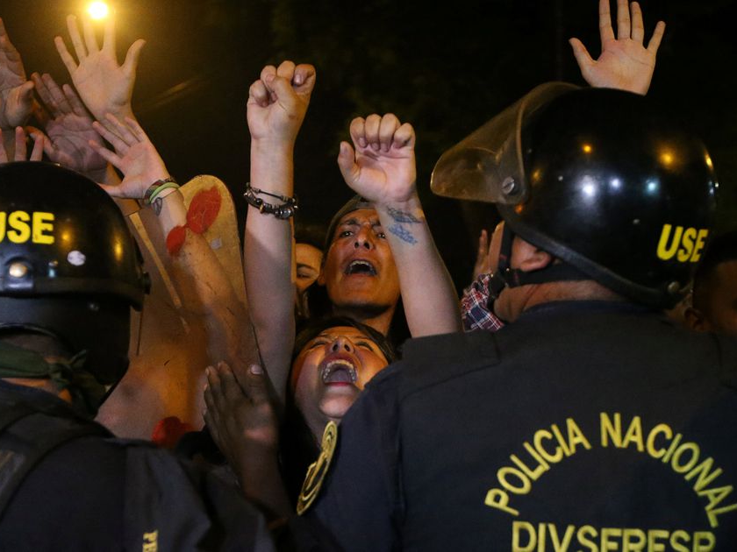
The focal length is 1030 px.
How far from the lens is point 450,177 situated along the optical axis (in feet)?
10.3

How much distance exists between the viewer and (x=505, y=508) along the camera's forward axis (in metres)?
2.20

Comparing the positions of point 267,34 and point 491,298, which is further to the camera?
point 267,34

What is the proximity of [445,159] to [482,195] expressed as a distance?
17.9 inches

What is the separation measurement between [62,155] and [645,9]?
641 centimetres

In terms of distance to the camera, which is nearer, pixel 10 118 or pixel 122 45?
pixel 10 118

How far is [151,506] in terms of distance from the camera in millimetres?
2146

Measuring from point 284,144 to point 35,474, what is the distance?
1.84 meters

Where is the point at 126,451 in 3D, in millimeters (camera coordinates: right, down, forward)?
(-526, 383, 2239)

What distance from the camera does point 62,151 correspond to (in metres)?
4.28

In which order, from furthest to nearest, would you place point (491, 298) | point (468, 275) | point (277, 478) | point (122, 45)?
point (468, 275), point (122, 45), point (277, 478), point (491, 298)

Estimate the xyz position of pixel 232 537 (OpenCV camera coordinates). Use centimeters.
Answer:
(-30, 57, 223)

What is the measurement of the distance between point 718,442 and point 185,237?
218 centimetres

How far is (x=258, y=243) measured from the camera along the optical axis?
3.64m

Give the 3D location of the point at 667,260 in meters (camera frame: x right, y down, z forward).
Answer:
(0.70, -0.04, 2.43)

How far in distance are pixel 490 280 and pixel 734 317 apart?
1.64m

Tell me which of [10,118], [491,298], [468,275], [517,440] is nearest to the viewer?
[517,440]

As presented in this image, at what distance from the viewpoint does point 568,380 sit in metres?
2.28

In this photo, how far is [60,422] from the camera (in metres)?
2.23

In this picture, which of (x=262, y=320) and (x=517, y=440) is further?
(x=262, y=320)

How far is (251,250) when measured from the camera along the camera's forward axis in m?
3.65

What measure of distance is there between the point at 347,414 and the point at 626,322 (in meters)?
0.68

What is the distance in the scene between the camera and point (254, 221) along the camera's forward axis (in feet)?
11.9
